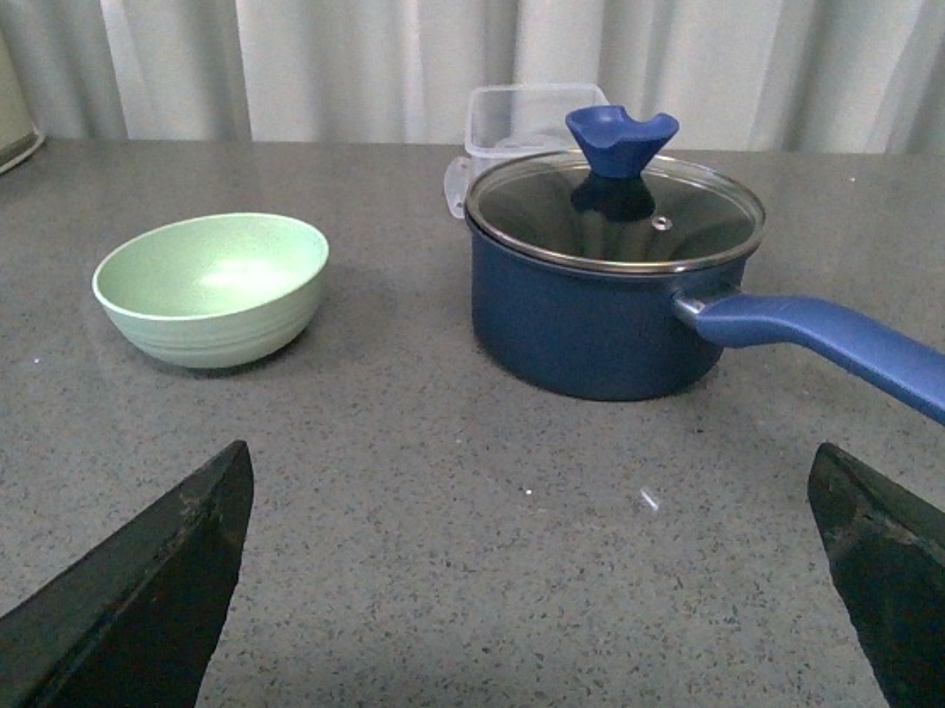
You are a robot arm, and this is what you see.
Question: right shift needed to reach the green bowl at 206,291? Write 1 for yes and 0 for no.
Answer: 0

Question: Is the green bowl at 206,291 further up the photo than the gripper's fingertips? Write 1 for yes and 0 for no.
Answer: 1.

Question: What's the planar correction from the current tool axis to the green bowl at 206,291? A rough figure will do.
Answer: Left: 18 cm, down: 15 cm.

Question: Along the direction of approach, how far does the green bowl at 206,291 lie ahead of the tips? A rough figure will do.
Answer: Roughly 32 cm.

